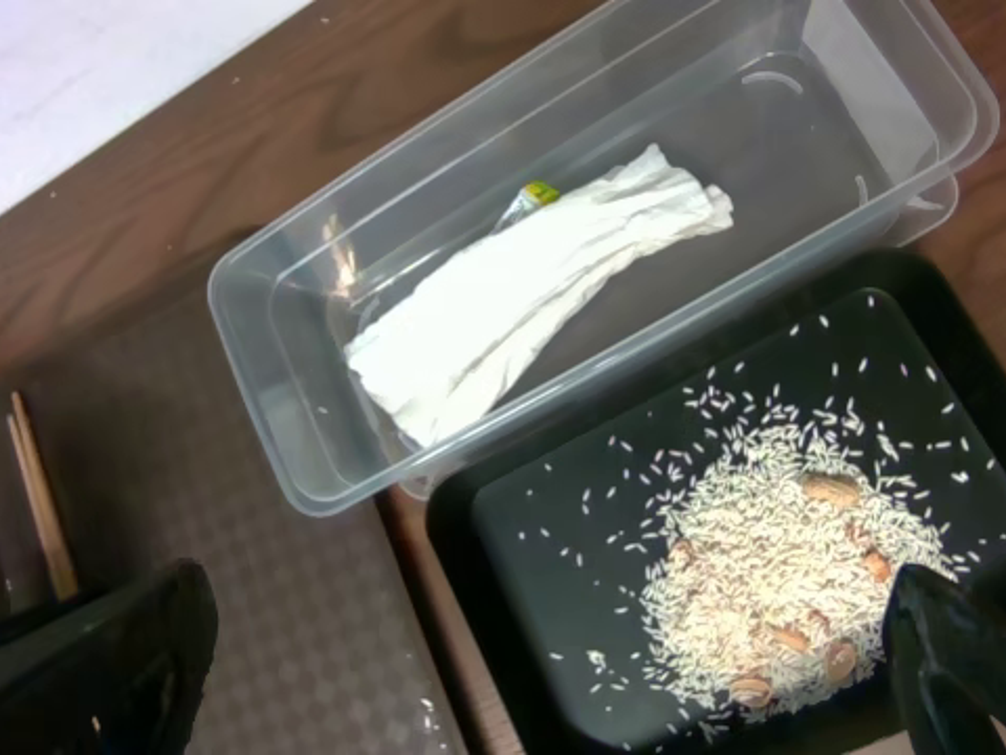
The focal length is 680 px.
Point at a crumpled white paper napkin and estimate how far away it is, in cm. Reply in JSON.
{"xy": [508, 294], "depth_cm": 34.2}
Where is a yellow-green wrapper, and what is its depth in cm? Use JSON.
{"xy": [541, 198], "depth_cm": 34.3}
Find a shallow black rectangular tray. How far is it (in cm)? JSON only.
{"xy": [527, 567], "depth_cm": 36.8}
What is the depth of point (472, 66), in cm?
40.6
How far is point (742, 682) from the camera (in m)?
0.333
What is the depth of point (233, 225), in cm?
43.7
